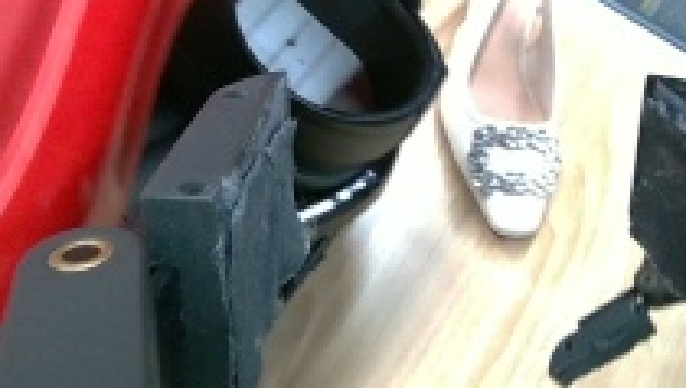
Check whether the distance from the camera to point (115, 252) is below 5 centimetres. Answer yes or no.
No.

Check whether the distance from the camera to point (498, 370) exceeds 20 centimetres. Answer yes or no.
Yes.

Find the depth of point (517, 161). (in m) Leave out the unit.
0.432

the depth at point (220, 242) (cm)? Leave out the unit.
7.5

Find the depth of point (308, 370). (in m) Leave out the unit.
0.408

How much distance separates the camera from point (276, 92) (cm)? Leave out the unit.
10.0

